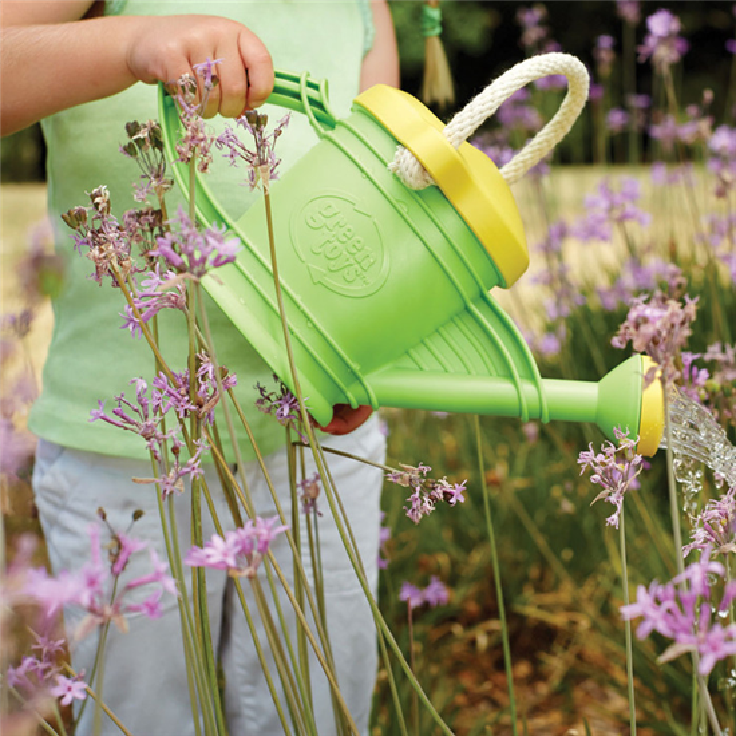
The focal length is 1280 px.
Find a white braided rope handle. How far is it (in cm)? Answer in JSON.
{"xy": [495, 101], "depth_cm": 57.8}
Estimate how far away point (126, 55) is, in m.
0.617
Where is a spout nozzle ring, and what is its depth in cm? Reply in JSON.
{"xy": [651, 412], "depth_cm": 58.4}
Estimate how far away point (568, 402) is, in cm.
60.6
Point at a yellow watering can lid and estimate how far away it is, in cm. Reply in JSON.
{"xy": [456, 175], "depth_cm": 58.9}
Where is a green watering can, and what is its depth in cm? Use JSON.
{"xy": [404, 262], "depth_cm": 60.8}
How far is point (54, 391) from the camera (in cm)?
80.5
